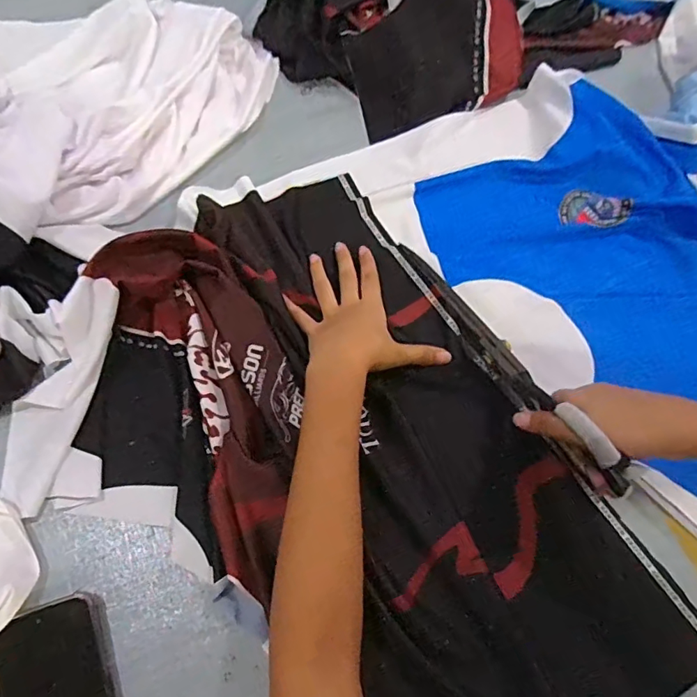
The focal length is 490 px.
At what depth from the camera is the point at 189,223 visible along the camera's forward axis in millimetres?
510

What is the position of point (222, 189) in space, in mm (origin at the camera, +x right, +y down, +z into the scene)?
(-133, -160, 532)

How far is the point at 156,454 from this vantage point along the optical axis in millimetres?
396

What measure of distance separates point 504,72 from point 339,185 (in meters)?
0.240

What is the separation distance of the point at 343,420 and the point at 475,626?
18.6 cm

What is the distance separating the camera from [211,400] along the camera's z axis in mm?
410

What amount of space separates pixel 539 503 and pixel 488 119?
423 millimetres

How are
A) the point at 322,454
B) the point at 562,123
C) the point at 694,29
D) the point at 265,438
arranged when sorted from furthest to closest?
1. the point at 694,29
2. the point at 562,123
3. the point at 265,438
4. the point at 322,454

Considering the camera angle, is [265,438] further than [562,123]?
No

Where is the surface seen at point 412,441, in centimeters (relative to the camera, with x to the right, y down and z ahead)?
(5.4, 8.3, 41.9)

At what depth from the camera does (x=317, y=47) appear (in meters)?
0.607

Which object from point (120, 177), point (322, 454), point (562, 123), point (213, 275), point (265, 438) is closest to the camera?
point (322, 454)

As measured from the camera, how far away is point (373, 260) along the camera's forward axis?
0.493 meters

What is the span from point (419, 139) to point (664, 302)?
30.5 cm

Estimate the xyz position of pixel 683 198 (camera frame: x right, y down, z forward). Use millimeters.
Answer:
(329, -141, 535)

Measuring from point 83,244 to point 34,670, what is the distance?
0.381 m

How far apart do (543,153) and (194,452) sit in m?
0.480

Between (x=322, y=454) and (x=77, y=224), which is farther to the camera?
(x=77, y=224)

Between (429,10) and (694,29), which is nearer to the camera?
(429,10)

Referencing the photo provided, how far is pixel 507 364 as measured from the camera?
1.429ft

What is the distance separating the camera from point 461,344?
0.465 metres

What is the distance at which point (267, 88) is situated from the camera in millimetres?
614

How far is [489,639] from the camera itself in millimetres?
346
